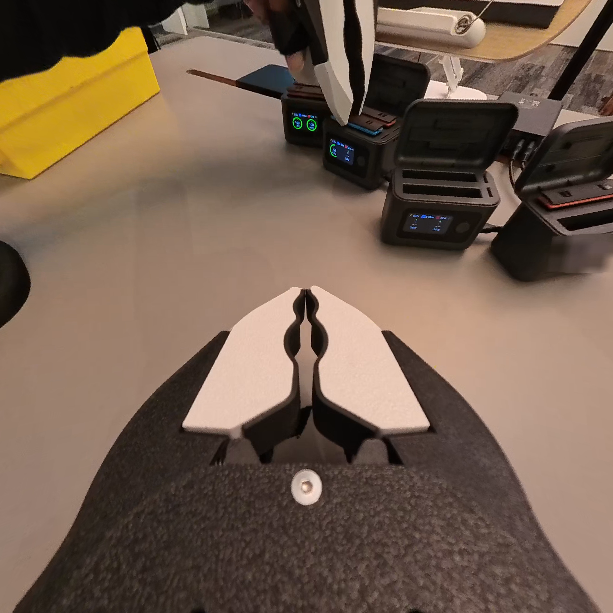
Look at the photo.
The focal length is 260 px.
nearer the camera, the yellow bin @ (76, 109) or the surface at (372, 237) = The surface at (372, 237).
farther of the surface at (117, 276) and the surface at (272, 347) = The surface at (117, 276).
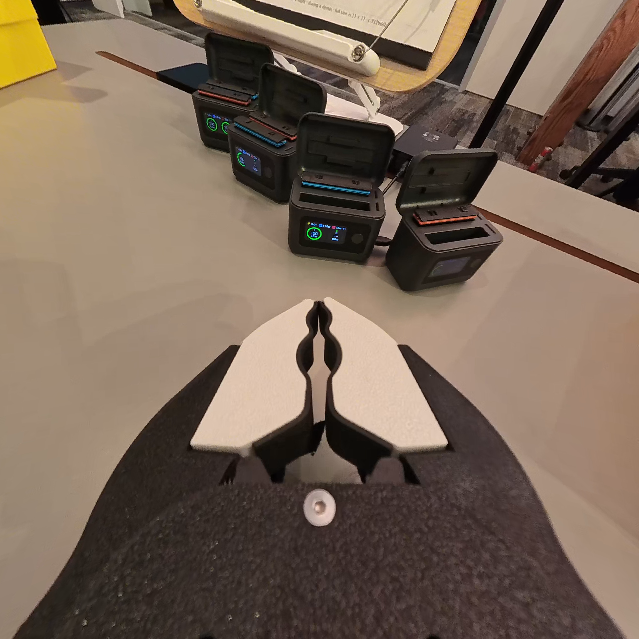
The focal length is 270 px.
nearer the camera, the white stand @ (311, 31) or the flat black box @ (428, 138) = The white stand.
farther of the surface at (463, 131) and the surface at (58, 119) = The surface at (463, 131).
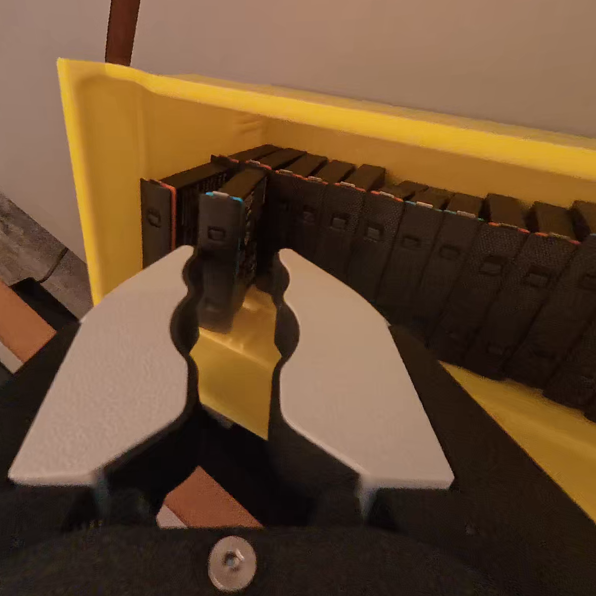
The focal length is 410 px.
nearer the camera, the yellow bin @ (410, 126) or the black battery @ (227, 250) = The yellow bin.
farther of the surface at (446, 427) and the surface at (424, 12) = The surface at (424, 12).
